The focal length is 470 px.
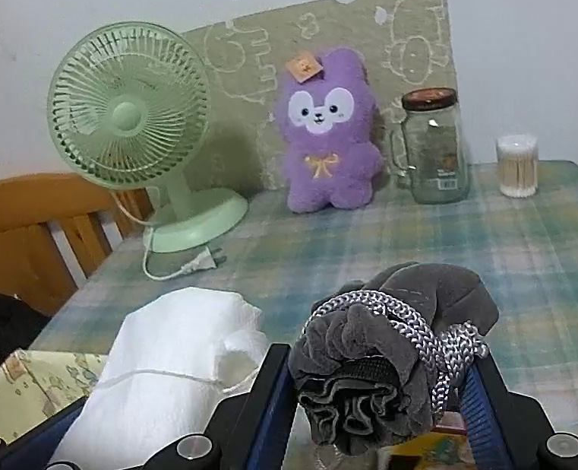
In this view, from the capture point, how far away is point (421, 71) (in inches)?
24.63

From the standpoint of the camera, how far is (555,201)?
0.52 metres

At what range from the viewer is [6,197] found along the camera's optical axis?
917 mm

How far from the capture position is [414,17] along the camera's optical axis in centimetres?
59.0

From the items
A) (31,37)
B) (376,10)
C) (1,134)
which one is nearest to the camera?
(376,10)

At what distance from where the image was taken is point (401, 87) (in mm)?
645

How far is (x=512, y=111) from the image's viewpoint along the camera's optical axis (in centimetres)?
61.3

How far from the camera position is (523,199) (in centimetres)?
54.5

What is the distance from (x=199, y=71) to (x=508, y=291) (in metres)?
0.43

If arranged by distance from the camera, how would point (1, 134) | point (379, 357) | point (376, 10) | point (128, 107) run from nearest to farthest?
point (379, 357) < point (128, 107) < point (376, 10) < point (1, 134)

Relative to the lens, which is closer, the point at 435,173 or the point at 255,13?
the point at 435,173

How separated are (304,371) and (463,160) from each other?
525 mm

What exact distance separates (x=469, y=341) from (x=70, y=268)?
3.416ft

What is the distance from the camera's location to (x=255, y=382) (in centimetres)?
10.4

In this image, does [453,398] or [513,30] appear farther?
[513,30]

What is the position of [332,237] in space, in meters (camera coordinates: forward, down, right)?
(0.581, 0.003, 0.054)

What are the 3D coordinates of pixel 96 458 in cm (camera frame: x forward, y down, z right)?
(12.6, 6.8, -6.3)

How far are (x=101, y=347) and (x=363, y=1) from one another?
1.845 feet

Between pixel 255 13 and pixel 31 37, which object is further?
pixel 31 37

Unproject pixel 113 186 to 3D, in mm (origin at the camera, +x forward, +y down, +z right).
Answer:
(592, -63, -236)

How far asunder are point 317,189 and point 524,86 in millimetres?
337

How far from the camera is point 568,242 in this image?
0.44 meters

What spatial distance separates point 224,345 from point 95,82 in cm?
49.9
